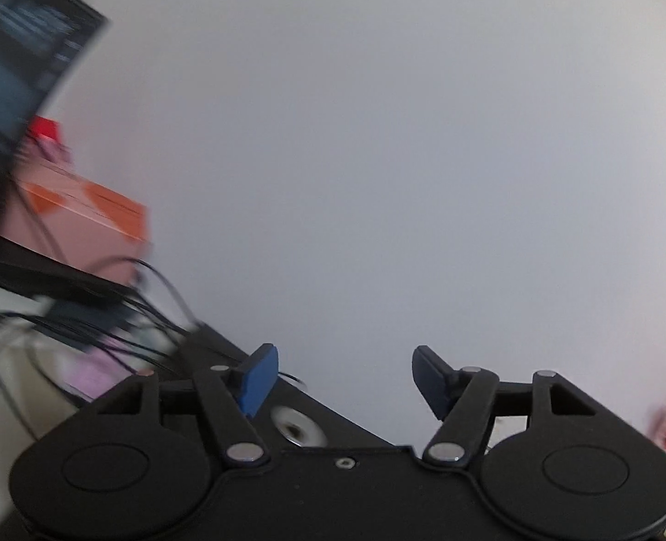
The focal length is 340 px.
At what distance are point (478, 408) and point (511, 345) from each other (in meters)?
0.46

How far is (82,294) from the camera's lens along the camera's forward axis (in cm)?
28.3

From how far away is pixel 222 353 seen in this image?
0.39 m

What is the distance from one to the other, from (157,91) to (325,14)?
254mm

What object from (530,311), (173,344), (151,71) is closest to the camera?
(173,344)

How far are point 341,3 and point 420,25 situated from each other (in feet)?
0.38

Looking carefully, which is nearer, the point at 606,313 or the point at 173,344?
the point at 173,344

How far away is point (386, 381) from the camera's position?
0.46 metres

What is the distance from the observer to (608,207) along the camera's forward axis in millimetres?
428

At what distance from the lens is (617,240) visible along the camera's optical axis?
0.44 meters

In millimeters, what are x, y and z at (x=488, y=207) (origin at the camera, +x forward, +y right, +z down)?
(426, 211, -86)

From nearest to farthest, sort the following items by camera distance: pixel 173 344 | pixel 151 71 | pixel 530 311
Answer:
pixel 173 344, pixel 151 71, pixel 530 311

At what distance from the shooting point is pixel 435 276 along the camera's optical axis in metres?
0.44

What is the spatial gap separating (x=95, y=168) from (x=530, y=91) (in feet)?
2.13

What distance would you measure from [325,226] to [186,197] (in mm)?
187

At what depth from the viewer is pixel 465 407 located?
0.256 feet

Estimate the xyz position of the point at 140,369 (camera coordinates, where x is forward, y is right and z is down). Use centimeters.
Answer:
(27.7, -18.2, 9.3)

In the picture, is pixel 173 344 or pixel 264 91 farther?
pixel 264 91

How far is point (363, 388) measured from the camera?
1.516 ft

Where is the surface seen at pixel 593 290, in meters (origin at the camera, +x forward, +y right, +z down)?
(0.451, 0.434, 0.034)

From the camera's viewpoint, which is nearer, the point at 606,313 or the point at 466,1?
the point at 466,1

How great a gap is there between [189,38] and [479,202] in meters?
0.47

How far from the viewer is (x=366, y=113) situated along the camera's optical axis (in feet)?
1.32
